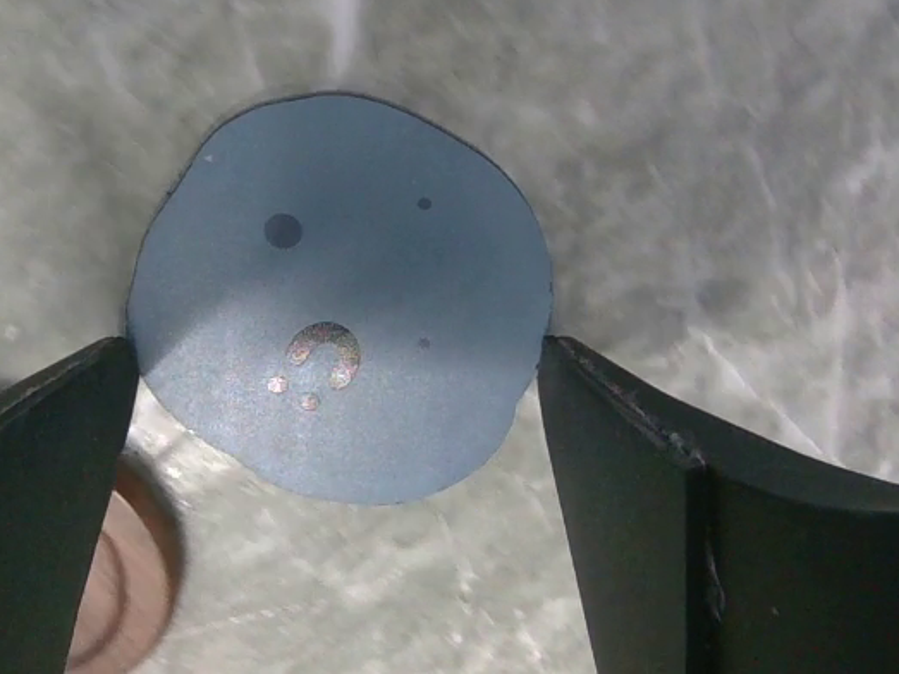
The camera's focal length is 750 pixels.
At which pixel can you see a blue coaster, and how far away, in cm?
<346, 262>, 14.3cm
